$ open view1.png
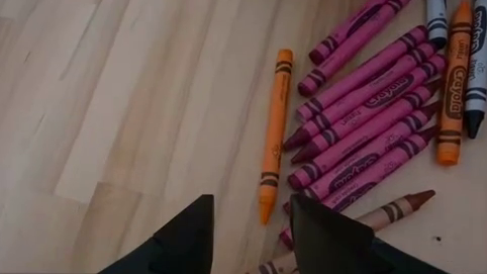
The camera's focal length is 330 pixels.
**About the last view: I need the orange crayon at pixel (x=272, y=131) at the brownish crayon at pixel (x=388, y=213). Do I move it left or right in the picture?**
right

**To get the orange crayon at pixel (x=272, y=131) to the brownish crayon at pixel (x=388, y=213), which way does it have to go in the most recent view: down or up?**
down

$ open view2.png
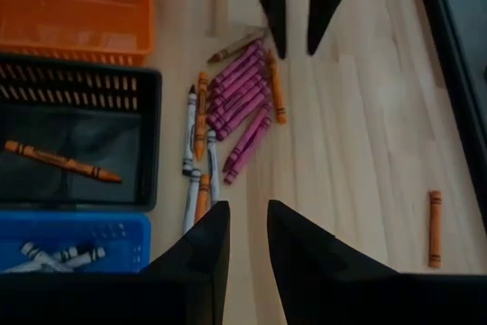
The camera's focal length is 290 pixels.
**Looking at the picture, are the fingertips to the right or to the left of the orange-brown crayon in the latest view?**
right

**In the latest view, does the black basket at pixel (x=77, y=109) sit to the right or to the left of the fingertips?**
left

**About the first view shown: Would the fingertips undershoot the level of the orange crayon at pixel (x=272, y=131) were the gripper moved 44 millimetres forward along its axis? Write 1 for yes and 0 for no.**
1

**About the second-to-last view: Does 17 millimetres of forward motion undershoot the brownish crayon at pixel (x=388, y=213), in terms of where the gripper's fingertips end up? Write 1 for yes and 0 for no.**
1

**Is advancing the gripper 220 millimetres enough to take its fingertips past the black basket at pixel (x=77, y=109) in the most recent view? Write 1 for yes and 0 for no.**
1

